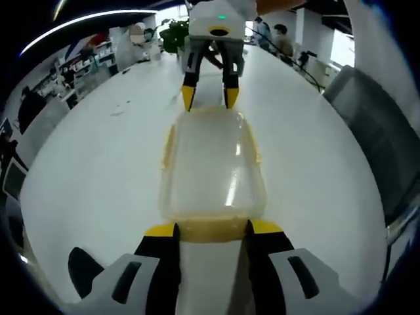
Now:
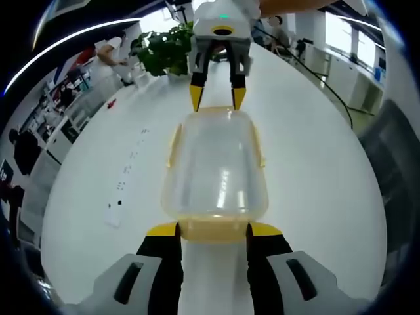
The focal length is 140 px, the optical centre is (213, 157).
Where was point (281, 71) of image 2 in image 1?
[267, 60]
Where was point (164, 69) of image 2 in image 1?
[176, 48]
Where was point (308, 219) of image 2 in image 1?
[264, 105]
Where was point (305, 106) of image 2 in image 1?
[277, 73]
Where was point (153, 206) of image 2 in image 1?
[155, 98]
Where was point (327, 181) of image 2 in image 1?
[283, 97]
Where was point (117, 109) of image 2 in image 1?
[132, 73]
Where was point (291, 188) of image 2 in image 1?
[251, 93]
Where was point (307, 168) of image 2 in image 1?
[266, 90]
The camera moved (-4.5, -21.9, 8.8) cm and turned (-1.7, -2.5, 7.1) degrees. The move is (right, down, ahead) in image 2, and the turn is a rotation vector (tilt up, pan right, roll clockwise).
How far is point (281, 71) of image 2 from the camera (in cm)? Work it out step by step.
In image 1: (267, 60)
Lens distortion: too large to triangulate
Depth ≈ 49.4 cm
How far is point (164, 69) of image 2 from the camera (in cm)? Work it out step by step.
In image 1: (176, 48)
Lens distortion: too large to triangulate
Depth ≈ 48.3 cm
